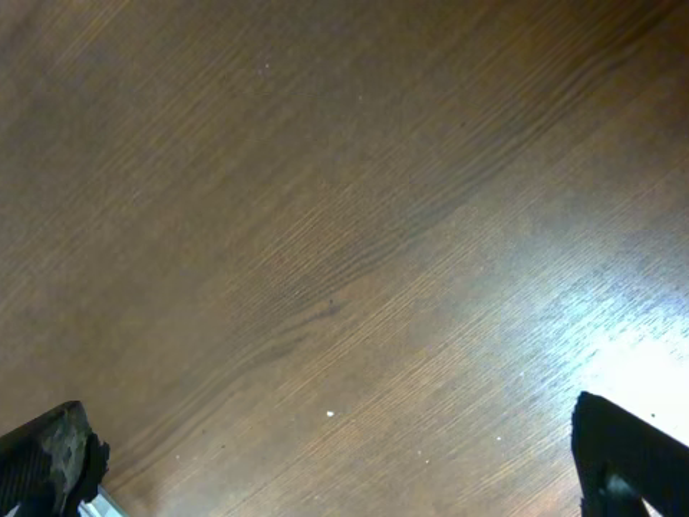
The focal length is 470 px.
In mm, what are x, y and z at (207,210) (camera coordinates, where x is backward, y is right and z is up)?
(-347, -104, 36)

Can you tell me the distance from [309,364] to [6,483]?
30.4 cm

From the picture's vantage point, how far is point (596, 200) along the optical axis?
1.141 ft

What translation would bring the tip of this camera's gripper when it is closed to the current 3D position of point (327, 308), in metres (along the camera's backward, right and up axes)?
(-0.262, -0.006, -0.003)

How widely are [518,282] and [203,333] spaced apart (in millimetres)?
243

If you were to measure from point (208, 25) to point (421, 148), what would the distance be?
0.179 meters

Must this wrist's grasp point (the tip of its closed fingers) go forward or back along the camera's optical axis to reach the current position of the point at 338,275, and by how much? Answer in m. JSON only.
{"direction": "forward", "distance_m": 0.259}

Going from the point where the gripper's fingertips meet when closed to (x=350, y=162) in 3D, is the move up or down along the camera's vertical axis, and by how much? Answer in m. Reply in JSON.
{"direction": "up", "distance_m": 0.105}

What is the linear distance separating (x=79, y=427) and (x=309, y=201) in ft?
0.904

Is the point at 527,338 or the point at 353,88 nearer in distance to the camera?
the point at 353,88

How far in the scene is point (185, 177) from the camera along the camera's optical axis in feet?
1.127

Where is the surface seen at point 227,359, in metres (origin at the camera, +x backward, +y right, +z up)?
(-0.361, -0.092, -0.080)

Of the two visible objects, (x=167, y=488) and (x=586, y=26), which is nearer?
(x=586, y=26)

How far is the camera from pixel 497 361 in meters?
0.363

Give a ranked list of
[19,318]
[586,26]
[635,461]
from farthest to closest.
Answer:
1. [19,318]
2. [586,26]
3. [635,461]

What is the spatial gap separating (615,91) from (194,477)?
0.433 meters

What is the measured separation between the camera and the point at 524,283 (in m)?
0.355

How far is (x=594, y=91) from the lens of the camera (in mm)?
338

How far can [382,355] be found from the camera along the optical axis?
0.362 m

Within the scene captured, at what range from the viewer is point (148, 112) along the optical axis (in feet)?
1.107

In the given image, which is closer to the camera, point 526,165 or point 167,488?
point 526,165

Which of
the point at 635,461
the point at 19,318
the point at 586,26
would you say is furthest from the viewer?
the point at 19,318

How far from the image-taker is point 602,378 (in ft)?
1.197

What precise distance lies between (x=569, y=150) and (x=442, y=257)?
0.117m

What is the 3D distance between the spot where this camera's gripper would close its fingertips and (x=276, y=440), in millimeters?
300

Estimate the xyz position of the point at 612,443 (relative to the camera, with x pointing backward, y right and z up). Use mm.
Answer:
(-80, 45, -31)

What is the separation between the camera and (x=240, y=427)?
14.49 inches
